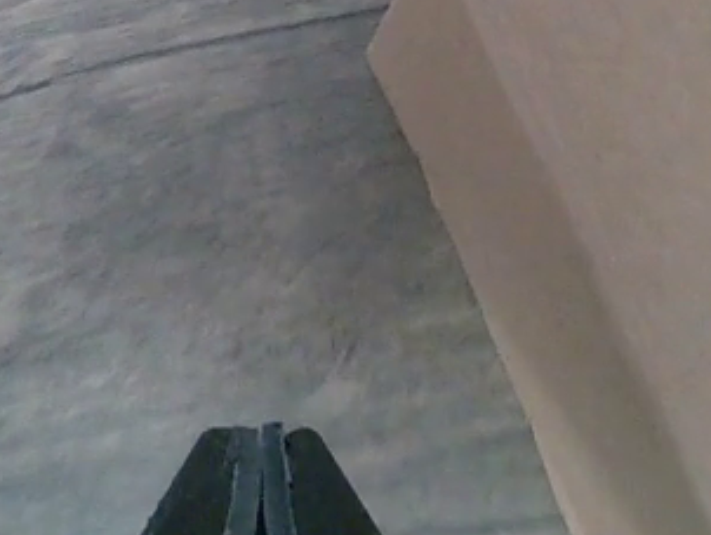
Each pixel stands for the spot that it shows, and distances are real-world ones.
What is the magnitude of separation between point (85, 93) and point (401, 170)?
0.175ft

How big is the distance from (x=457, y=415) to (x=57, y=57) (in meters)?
0.086

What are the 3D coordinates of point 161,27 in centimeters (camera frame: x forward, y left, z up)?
(14.7, 3.2, 4.0)

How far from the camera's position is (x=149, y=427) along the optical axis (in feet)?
0.479

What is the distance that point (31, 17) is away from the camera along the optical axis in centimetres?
14.6

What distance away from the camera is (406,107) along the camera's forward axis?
0.446ft

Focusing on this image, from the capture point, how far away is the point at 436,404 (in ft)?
0.484

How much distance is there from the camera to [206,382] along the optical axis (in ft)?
0.481

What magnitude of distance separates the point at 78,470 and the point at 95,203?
0.042 metres

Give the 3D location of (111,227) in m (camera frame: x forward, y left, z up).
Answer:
(0.146, 0.040, 0.006)

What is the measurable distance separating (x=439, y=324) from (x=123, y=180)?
55mm

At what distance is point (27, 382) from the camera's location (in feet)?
0.478

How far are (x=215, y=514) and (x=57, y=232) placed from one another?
0.084 metres

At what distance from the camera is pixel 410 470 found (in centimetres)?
14.7

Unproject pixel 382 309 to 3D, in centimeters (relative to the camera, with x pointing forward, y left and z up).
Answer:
(14.7, -0.4, -0.6)

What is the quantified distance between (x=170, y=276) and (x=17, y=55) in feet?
0.150

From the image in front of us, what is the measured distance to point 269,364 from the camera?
147 mm

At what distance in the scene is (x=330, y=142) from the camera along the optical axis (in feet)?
0.484
